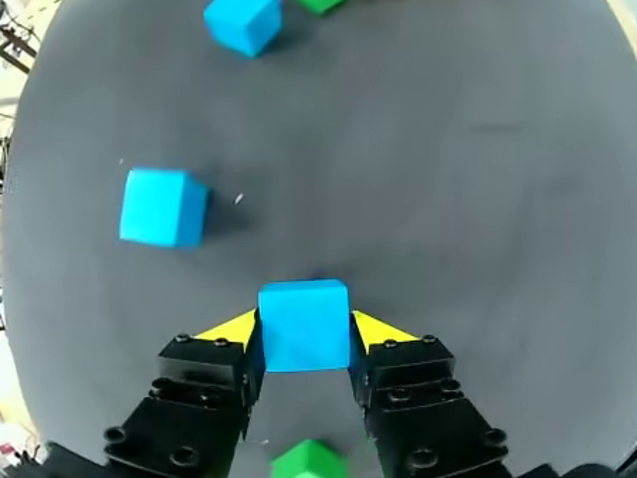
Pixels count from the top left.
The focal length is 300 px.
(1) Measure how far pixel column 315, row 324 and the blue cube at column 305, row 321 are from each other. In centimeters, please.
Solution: 0.4 cm
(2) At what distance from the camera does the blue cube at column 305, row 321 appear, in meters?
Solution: 0.103 m
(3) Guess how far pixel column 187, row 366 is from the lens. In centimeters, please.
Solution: 7.1 cm
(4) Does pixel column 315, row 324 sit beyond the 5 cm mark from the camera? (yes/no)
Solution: yes
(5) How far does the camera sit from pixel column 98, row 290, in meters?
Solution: 0.141 m
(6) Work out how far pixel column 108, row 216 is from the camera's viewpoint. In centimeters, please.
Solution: 14.1 cm
